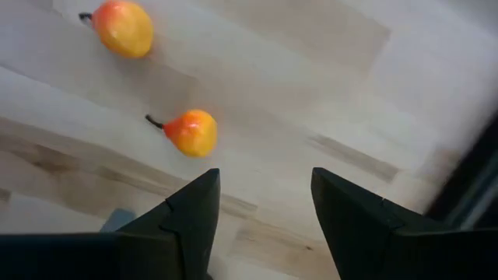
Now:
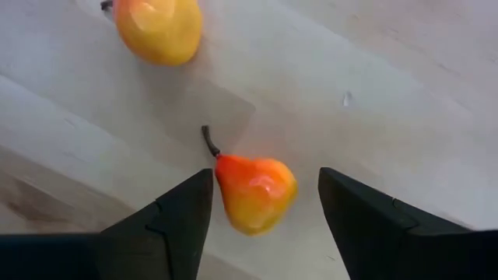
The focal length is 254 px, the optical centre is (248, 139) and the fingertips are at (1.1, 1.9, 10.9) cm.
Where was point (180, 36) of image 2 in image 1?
[140, 41]
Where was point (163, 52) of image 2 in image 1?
[130, 51]
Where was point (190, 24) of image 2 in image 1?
[145, 32]
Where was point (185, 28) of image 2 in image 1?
[143, 35]
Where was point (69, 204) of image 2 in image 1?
[76, 156]
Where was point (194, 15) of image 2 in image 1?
[148, 25]
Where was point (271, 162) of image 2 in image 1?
[196, 113]
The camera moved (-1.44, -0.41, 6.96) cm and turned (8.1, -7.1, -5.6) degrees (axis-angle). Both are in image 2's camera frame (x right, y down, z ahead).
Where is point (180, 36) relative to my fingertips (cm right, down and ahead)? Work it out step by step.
Same point in image 1: (140, 41)
Lens distortion: small
Corrected for the turn = (140, 41) rotated by (-8.1, 7.1, 5.6) degrees = (187, 76)
Shift in y = 76 - 36 = 40 px
Pixels from centre = 76 - 139 = -63 px
Depth = (focal length · move down - pixels from centre · move ahead) / shift = (254 · (-0.41) - (-63) · 6.96) / 40 = (-104.14 - (-438.48)) / 40 = 334.34 / 40 = 8.4 cm
Right of the camera = (x - centre x) · depth / focal length = (180 - 248) · 8.4 / 254 = -2.2 cm
Down from the camera = (y - centre y) · depth / focal length = (36 - 139) · 8.4 / 254 = -3.4 cm
Offset = (right, down, depth) - fingertips = (-2.2, -3.4, 8.4) - (1.1, 1.9, 10.9) = (-3.3, -5.3, -2.5) cm
Between the fingers? no
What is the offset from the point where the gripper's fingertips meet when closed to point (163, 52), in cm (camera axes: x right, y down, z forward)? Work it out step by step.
Same point in image 1: (130, 51)
Lens distortion: small
Corrected for the turn = (130, 51) rotated by (-8.1, 7.1, 5.6) degrees = (177, 84)
Shift in y = 84 - 52 = 32 px
Pixels from centre = 84 - 139 = -55 px
Depth = (focal length · move down - pixels from centre · move ahead) / shift = (254 · (-0.41) - (-55) · 6.96) / 32 = (-104.14 - (-382.8)) / 32 = 278.66 / 32 = 8.7 cm
Right of the camera = (x - centre x) · depth / focal length = (163 - 248) · 8.7 / 254 = -2.9 cm
Down from the camera = (y - centre y) · depth / focal length = (52 - 139) · 8.7 / 254 = -3.0 cm
Offset = (right, down, depth) - fingertips = (-2.9, -3.0, 8.7) - (1.1, 1.9, 10.9) = (-4.0, -4.9, -2.2) cm
Between the fingers? no
